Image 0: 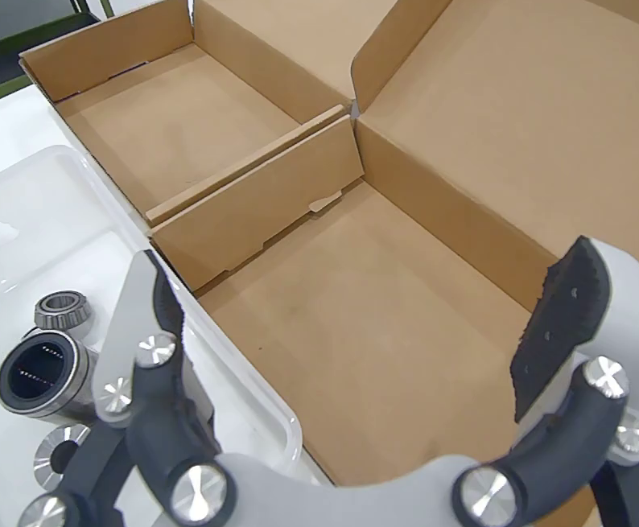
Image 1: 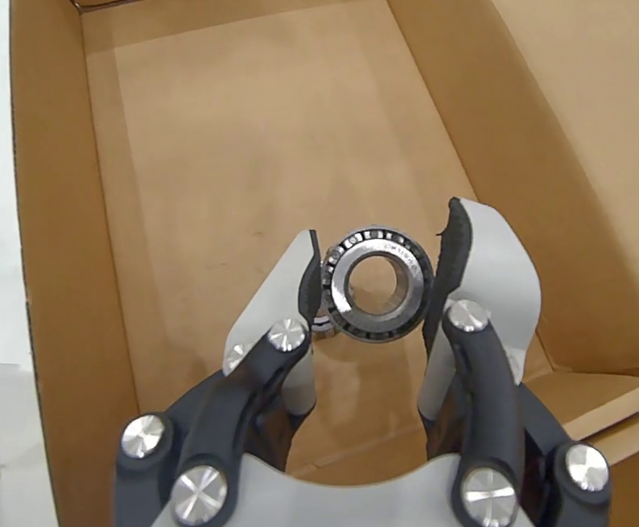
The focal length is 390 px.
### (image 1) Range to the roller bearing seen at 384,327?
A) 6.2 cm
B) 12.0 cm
B) 12.0 cm

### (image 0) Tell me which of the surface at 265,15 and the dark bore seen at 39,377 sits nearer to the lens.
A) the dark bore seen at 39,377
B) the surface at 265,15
A) the dark bore seen at 39,377

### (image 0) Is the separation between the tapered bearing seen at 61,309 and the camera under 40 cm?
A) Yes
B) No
A) Yes

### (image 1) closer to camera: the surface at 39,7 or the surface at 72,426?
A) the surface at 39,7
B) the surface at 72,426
B) the surface at 72,426

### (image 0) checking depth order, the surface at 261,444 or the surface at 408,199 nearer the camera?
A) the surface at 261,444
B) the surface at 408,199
A) the surface at 261,444

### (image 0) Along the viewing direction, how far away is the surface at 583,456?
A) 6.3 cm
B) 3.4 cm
A) 6.3 cm

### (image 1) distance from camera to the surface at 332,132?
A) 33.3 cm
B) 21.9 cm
B) 21.9 cm

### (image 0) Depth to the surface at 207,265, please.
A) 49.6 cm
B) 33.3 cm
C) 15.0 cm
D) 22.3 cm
B) 33.3 cm

